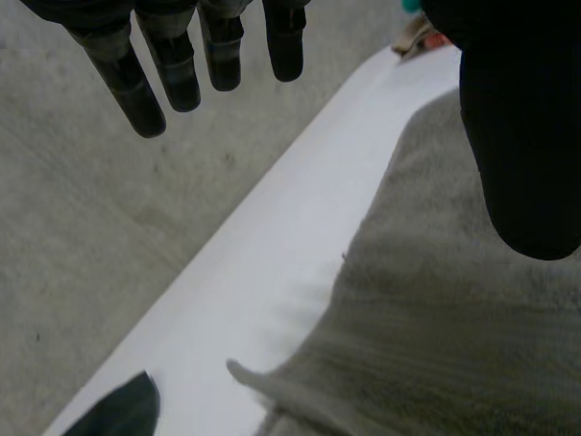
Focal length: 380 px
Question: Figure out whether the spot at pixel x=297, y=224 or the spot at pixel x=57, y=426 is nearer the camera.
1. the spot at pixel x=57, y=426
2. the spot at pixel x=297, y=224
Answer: 2

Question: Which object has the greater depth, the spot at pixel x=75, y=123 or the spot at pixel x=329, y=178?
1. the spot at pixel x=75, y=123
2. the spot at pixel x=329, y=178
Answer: 1

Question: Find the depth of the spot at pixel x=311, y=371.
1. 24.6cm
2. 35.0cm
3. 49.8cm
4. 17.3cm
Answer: 1

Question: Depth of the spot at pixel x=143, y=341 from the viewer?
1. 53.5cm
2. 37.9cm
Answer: 1

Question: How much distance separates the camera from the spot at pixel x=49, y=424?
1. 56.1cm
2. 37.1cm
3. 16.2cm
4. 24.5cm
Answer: 1

